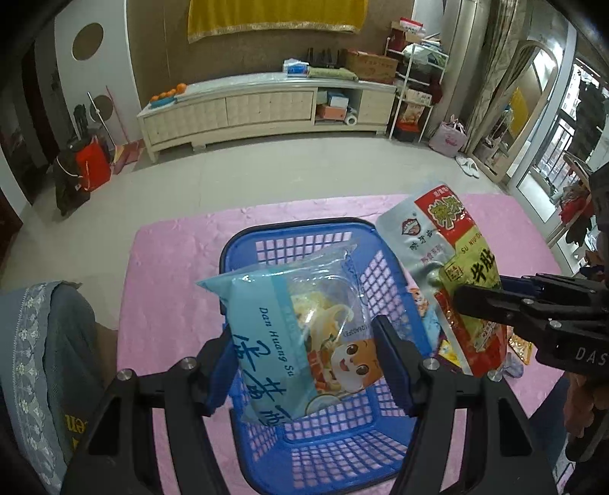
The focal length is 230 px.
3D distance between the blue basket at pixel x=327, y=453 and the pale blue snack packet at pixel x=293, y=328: 20.1 cm.
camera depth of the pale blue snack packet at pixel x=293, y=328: 9.1 cm.
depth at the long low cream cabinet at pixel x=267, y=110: 118.4 cm.
